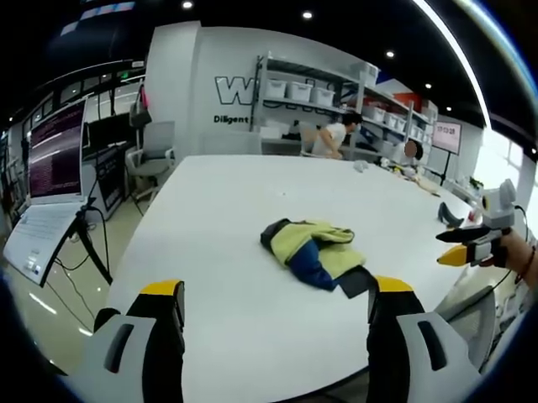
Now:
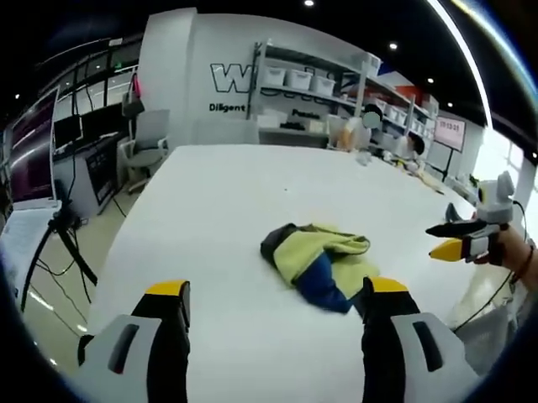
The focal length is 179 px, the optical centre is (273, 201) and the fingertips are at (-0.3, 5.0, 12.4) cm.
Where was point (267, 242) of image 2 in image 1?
[265, 233]
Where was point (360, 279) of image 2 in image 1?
[346, 264]
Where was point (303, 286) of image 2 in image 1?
[294, 267]
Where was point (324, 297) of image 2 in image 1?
[311, 276]
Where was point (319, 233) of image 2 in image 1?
[309, 226]
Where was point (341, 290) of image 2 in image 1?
[327, 271]
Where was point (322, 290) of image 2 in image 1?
[309, 270]
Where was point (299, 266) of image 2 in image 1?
[290, 250]
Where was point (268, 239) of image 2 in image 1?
[266, 231]
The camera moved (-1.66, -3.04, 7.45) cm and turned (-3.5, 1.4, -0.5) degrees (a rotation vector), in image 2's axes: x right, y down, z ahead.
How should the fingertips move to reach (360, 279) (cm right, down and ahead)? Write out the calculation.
Match in image 1: (346, 264)
Lens distortion: too large to triangulate
Depth ≈ 28.3 cm
Right of the camera ≈ 16.4 cm
Down from the camera ≈ 14.7 cm
From the fingertips = (right, down, depth) − fingertips = (16.4, 14.7, 28.3) − (-0.3, 5.0, 12.4) = (16.7, 9.7, 15.9) cm
Between the fingers? no
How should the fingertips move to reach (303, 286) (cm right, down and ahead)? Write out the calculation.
Match in image 1: (294, 267)
Lens distortion: too large to triangulate
Depth ≈ 26.1 cm
Right of the camera ≈ 5.0 cm
Down from the camera ≈ 13.8 cm
From the fingertips = (right, down, depth) − fingertips = (5.0, 13.8, 26.1) − (-0.3, 5.0, 12.4) = (5.3, 8.8, 13.7) cm
Between the fingers? no
